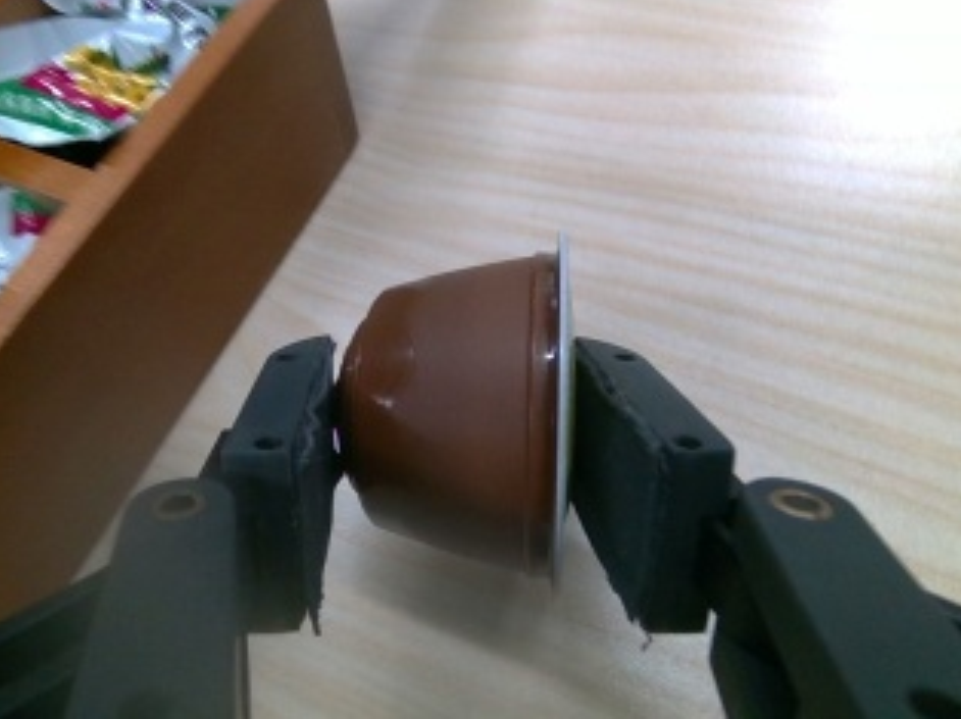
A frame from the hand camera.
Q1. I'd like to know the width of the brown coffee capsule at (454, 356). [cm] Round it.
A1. 3 cm

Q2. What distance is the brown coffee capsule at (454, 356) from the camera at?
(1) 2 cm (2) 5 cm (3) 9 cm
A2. (3) 9 cm

